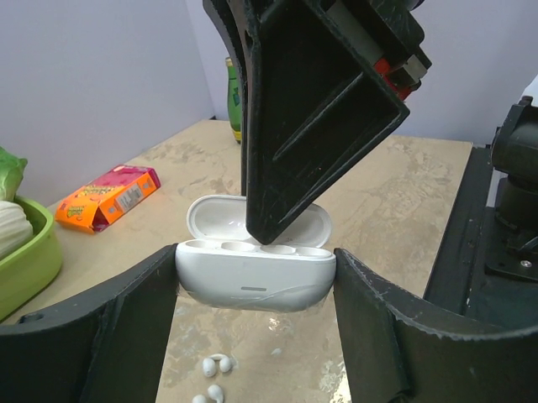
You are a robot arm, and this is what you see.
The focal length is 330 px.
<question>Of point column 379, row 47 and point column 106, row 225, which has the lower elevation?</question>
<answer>point column 106, row 225</answer>
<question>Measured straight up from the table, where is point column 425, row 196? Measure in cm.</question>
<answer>0.0cm</answer>
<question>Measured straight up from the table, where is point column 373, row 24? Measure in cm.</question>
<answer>28.2cm</answer>
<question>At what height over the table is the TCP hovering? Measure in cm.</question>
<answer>20.0cm</answer>
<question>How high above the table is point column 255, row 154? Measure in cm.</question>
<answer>24.5cm</answer>
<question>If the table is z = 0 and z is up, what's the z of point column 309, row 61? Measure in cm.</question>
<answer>27.3cm</answer>
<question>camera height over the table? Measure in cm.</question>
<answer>30.1cm</answer>
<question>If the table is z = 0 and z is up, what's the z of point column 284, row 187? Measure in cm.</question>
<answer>23.0cm</answer>
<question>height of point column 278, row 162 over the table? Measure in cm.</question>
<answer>24.0cm</answer>
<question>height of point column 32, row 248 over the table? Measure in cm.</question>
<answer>7.1cm</answer>
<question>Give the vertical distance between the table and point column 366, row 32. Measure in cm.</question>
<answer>27.9cm</answer>
